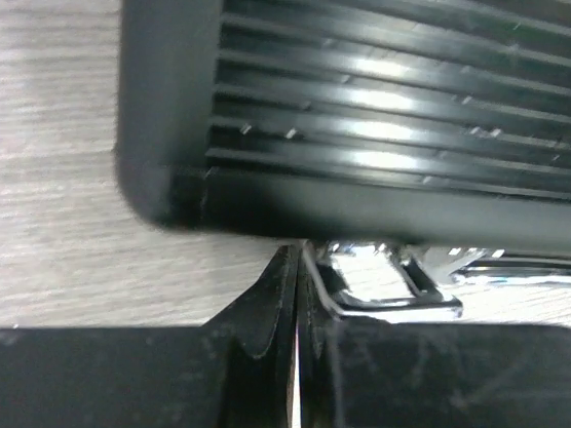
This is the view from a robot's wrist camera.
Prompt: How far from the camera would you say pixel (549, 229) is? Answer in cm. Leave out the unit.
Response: 9.2

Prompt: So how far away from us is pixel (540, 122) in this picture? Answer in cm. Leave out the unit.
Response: 8.2

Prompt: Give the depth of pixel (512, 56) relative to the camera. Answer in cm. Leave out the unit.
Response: 7.7

